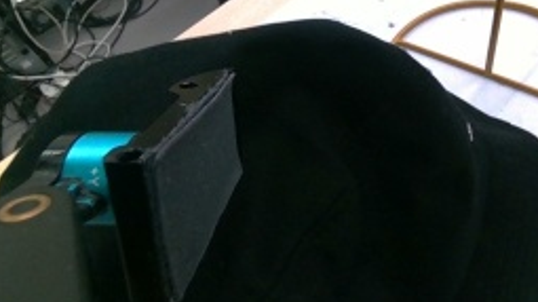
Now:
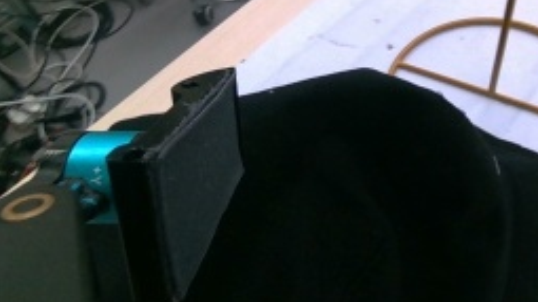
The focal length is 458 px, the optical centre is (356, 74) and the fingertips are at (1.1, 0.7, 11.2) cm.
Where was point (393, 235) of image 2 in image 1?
[353, 187]
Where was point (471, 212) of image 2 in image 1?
[435, 171]
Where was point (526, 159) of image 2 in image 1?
[510, 134]
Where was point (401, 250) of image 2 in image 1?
[362, 203]
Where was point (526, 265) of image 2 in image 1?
[498, 234]
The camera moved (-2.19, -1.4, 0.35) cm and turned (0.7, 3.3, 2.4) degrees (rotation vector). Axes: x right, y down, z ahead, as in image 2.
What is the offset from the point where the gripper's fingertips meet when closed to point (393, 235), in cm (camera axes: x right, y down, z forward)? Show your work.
Match in image 1: (353, 187)
Lens distortion: small
Without the rotation = (353, 187) rotated by (-0.7, -3.3, -2.4) degrees = (331, 194)
Parallax in x = 331 - 393 = -62 px
Pixels from centre = 331 - 356 = -25 px
Depth = (focal length * move right - pixels from centre * move ahead) / parallax = (458 * (-2.19) - (-25) * 0.35) / (-62) = (-1003.02 - (-8.75)) / (-62) = -994.27 / (-62) = 16.0 cm
Right of the camera = (x - centre x) * depth / focal length = (393 - 356) * 16.0 / 458 = 1.3 cm
Down from the camera = (y - centre y) * depth / focal length = (235 - 74) * 16.0 / 458 = 5.6 cm
From the fingertips = (right, down, depth) - fingertips = (1.3, 5.6, 16.0) - (1.1, 0.7, 11.2) = (0.2, 4.9, 4.8) cm
Between the fingers? no
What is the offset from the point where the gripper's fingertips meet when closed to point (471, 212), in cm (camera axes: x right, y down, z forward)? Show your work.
Match in image 1: (435, 171)
Lens distortion: small
Without the rotation = (435, 171) rotated by (-0.7, -3.3, -2.4) degrees = (412, 173)
Parallax in x = 412 - 471 = -59 px
Pixels from centre = 412 - 356 = 56 px
Depth = (focal length * move right - pixels from centre * move ahead) / parallax = (458 * (-2.19) - 56 * 0.35) / (-59) = (-1003.02 - 19.6) / (-59) = -1022.62 / (-59) = 17.3 cm
Right of the camera = (x - centre x) * depth / focal length = (471 - 356) * 17.3 / 458 = 4.3 cm
Down from the camera = (y - centre y) * depth / focal length = (212 - 74) * 17.3 / 458 = 5.2 cm
From the fingertips = (right, down, depth) - fingertips = (4.3, 5.2, 17.3) - (1.1, 0.7, 11.2) = (3.2, 4.5, 6.1) cm
Between the fingers? no
